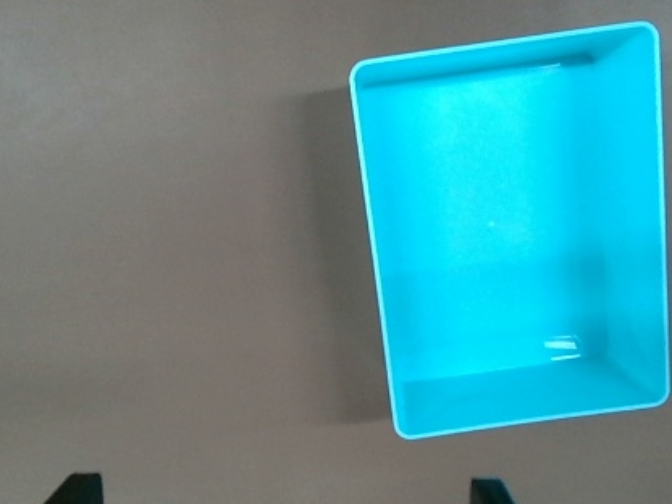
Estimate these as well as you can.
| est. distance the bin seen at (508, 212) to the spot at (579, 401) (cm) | 18.6 |
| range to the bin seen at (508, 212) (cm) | 60.7 |
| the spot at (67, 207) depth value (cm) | 60.8 |
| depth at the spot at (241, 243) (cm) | 61.4 |
